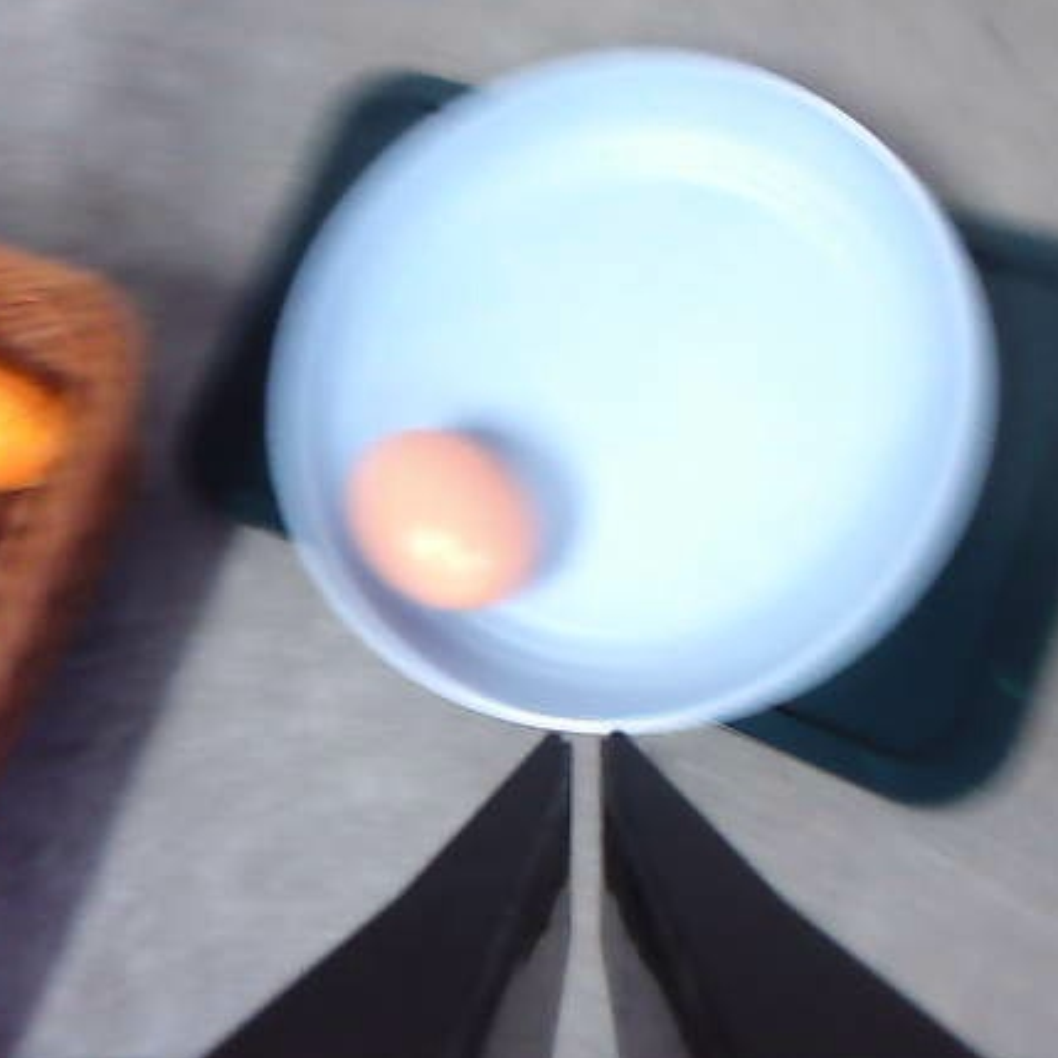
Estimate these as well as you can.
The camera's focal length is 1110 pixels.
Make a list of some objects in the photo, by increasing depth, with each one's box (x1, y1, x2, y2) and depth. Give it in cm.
- orange ball: [348, 432, 538, 609], 29.5 cm
- light blue plate: [269, 52, 994, 732], 32.6 cm

